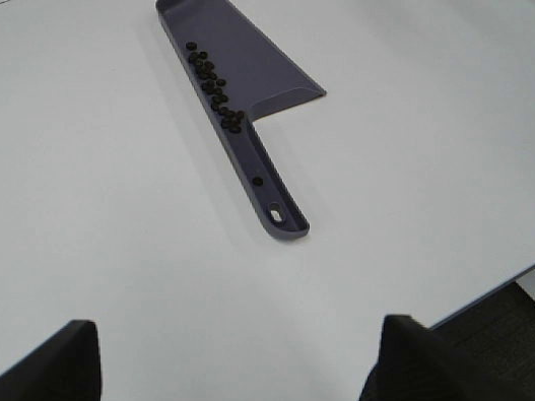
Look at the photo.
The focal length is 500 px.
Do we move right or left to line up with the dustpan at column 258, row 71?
right
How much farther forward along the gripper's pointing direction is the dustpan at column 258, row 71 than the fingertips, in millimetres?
396 mm
